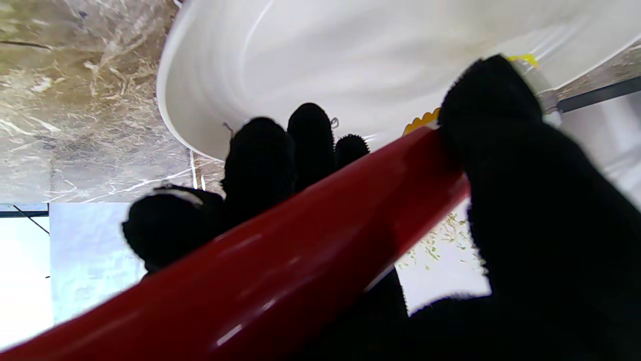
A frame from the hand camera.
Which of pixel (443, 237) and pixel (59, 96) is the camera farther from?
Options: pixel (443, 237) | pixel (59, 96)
pixel (443, 237)
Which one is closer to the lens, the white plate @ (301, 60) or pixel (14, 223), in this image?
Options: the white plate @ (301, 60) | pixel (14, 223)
the white plate @ (301, 60)
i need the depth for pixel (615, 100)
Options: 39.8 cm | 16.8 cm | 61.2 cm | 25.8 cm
39.8 cm
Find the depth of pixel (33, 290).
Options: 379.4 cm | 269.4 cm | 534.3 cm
269.4 cm
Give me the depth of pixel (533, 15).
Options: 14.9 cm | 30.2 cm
14.9 cm
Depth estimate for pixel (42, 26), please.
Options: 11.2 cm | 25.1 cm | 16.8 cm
11.2 cm
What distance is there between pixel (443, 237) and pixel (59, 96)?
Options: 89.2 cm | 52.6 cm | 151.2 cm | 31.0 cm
52.6 cm
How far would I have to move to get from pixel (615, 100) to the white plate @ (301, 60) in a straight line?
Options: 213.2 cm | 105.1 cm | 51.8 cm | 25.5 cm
51.8 cm
